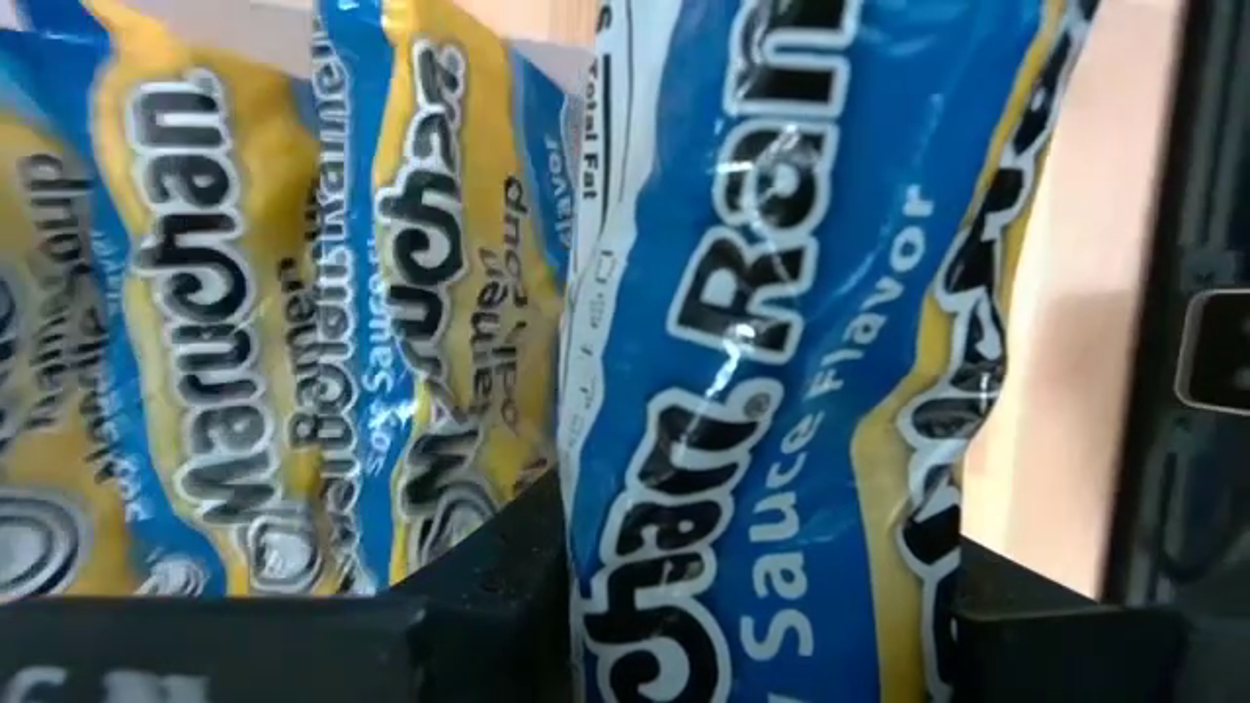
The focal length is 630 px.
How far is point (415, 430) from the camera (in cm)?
11.1
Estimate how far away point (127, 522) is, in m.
0.123
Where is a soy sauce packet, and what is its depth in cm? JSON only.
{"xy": [184, 118], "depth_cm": 10.7}
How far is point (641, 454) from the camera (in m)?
0.060
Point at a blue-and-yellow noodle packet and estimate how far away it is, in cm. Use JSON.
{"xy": [817, 133], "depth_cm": 5.2}
